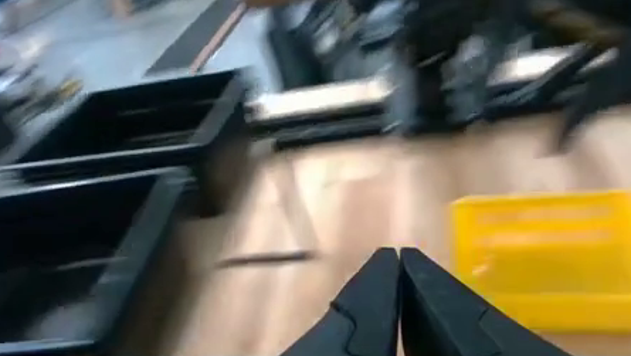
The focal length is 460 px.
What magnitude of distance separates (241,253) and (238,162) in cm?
20.2

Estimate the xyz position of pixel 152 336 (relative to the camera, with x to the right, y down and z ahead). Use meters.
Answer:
(-0.081, 0.080, 0.237)

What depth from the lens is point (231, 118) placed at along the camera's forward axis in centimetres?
33.8

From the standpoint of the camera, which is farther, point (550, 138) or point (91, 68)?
point (91, 68)

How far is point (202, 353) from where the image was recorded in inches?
17.14

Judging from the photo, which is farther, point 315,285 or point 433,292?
point 315,285

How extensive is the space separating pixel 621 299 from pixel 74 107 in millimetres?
443

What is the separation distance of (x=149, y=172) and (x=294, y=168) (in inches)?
14.93

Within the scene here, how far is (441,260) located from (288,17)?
1491 mm

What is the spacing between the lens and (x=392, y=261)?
92 millimetres

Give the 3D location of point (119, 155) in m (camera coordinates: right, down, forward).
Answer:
(-0.122, -0.014, 0.302)

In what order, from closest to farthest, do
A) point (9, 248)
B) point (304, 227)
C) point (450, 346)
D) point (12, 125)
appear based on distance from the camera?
point (450, 346) → point (9, 248) → point (304, 227) → point (12, 125)

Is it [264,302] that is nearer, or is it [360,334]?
[360,334]

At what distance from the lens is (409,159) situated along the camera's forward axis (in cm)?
58.7

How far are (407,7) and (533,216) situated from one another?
11.23 inches

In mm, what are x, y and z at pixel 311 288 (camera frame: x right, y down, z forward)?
(-3, 111, 461)

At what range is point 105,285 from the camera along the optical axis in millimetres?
206

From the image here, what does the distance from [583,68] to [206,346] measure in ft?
1.89

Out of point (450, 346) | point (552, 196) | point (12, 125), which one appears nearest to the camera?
point (450, 346)

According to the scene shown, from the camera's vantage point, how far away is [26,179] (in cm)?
32.0

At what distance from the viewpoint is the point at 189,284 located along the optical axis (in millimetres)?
278

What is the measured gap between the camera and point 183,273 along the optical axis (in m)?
0.27

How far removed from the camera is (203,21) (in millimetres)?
3991
